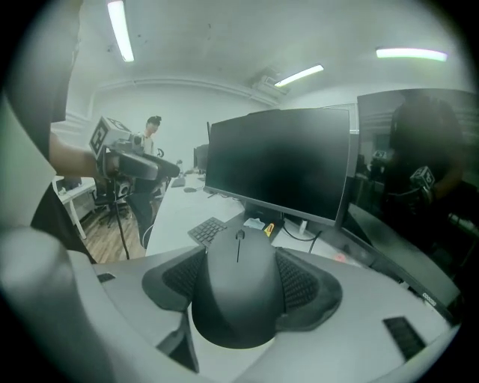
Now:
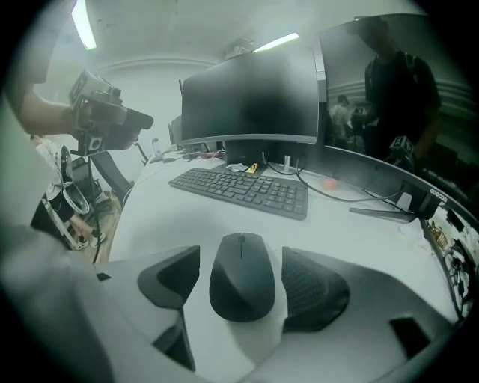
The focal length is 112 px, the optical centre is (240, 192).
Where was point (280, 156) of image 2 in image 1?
[297, 220]
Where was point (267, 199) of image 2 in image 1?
hidden
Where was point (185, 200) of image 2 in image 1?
hidden
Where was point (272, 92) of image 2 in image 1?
[299, 164]
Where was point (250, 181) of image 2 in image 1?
hidden
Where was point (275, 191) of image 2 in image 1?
hidden
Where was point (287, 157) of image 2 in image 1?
[304, 221]
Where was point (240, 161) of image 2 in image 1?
[258, 216]
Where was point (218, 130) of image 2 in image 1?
[240, 187]
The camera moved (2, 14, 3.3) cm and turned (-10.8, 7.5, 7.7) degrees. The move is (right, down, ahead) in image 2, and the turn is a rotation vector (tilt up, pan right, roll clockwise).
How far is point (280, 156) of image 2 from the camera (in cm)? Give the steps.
Same point in image 1: (297, 220)
Lens distortion: small
Without the rotation = (297, 220) rotated by (10.8, -7.5, -7.7) degrees = (280, 191)
Disparity in y = 191 - 156 = 35 px
Pixels from centre = 191 - 192 = -1 px
Depth = (focal length · move down - pixels from centre · move ahead) / disparity = (112 · 14 - (-1) · 3.3) / 35 = (1568 - (-3.3)) / 35 = 1571.3 / 35 = 44.9 cm
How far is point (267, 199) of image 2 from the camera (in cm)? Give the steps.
Same point in image 1: hidden, so can't triangulate
Depth by eye ≈ 22.8 cm
